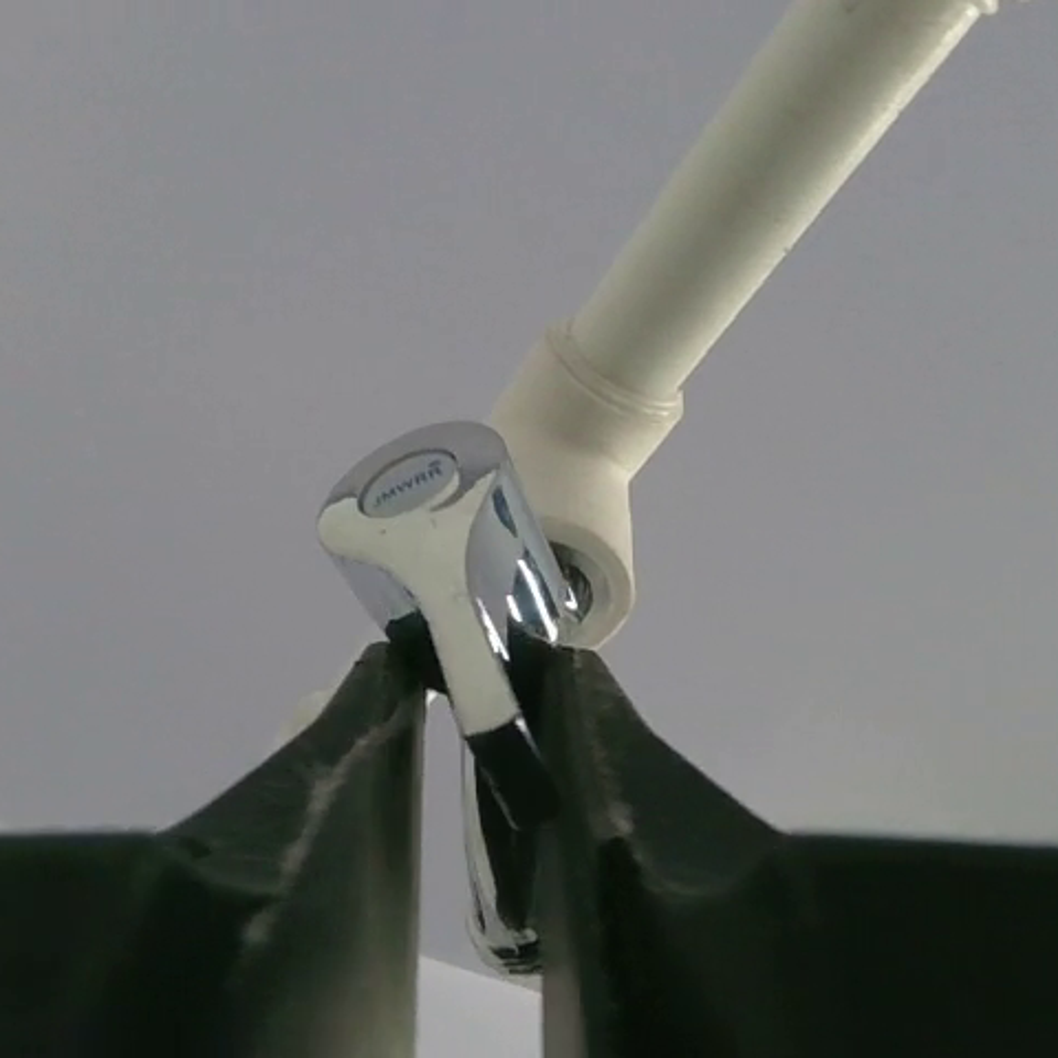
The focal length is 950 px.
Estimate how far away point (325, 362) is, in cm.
59.2
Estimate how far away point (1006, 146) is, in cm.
51.9
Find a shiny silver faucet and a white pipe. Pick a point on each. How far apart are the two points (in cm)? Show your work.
Shiny silver faucet: pixel (435, 541), depth: about 13.3 cm
White pipe: pixel (849, 56), depth: about 14.3 cm
Offset across the image: about 9.6 cm
Depth offset = 14.3 - 13.3 = 1.0 cm
Total distance = sqrt(offset across the image^2 + depth offset^2) = sqrt(9.6^2 + 1.0^2) = 9.7 cm
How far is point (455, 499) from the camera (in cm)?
13.7
